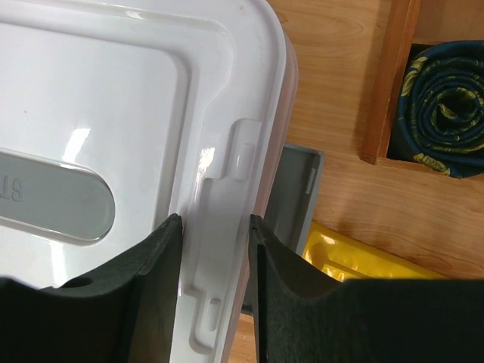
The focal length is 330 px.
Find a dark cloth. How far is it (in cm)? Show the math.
Position in the image: (469, 88)
Edges: (447, 174), (482, 40)
Size in pixels = sqrt((482 - 447)^2 + (174 - 40)^2) = 138 px
True size ≈ 8.6 cm
Depth = focal length * true size / size in pixels = 330 * 8.6 / 138 = 20.6 cm
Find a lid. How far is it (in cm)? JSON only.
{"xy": [94, 103], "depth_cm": 14.0}
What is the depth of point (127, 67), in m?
0.135
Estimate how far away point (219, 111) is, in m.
0.131
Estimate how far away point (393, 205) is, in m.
0.283
